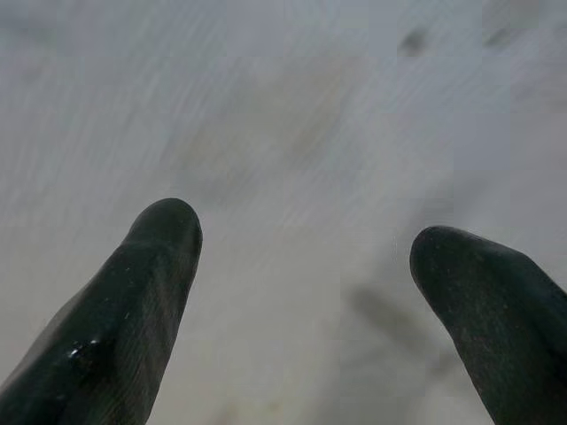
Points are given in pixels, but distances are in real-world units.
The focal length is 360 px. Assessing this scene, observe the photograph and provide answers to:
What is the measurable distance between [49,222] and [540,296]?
0.171 meters

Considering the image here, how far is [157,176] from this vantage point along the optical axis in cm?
15.0

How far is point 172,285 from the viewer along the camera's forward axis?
3.02 inches

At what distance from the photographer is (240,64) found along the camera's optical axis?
0.419ft

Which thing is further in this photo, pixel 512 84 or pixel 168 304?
pixel 512 84

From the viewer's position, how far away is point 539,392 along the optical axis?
0.060 metres

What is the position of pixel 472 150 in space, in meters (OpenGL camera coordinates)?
(0.089, 0.029, -0.172)

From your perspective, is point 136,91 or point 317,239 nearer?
point 136,91

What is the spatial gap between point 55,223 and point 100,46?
0.080 meters

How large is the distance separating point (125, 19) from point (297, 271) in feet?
0.474

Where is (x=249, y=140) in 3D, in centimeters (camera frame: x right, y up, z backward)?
(-1.5, 2.9, -14.8)

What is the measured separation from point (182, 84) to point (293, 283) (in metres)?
0.128

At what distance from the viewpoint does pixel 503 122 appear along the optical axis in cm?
16.5

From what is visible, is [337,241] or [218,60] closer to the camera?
[218,60]

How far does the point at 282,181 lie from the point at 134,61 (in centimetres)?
7.5

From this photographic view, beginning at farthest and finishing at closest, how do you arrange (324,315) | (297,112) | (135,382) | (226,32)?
(324,315) > (297,112) > (226,32) > (135,382)

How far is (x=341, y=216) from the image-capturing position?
7.31 inches

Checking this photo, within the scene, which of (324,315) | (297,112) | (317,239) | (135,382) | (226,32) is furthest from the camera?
(324,315)

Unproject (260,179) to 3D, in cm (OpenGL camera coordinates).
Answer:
(-1.2, 1.4, -16.2)

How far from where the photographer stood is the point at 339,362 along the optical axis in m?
0.286

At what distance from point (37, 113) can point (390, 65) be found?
0.129 metres

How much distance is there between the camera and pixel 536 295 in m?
0.065

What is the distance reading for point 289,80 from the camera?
0.444 feet
